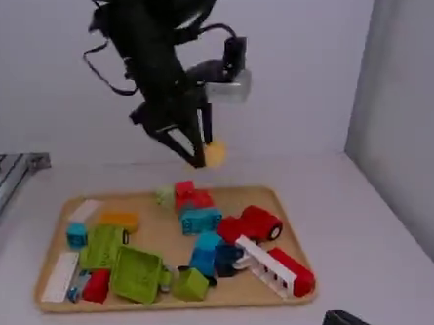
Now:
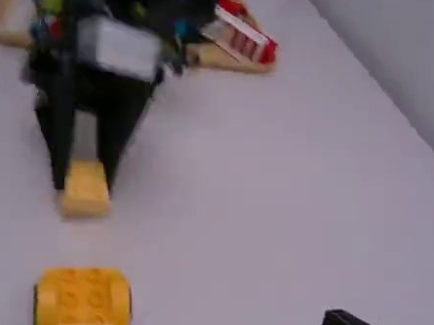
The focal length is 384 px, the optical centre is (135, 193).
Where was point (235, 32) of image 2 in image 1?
[264, 266]
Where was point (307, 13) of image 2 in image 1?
[360, 194]
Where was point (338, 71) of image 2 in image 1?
[400, 280]
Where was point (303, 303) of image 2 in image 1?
out of view
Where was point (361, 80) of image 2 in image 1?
[433, 289]
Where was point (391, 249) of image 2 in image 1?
out of view
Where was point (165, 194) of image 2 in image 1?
out of view
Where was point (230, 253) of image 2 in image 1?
out of view
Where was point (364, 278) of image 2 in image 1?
out of view
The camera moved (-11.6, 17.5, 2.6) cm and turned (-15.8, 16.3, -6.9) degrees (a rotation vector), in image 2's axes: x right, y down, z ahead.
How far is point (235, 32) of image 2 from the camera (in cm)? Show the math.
In image 1: (264, 266)
Lens distortion: small
Without the rotation = (264, 266) rotated by (15.8, -16.3, 6.9) degrees = (146, 165)
Shift in y = 165 - 32 = 133 px
Pixels from centre = 165 - 193 = -28 px
Depth = (focal length * move down - pixels from centre * move ahead) / shift = (384 * 17.5 - (-28) * 2.6) / 133 = (6720 - (-72.8)) / 133 = 6792.8 / 133 = 51.1 cm
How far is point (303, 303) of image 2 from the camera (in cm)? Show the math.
In image 1: out of view, so can't triangulate
Depth: about 28.9 cm
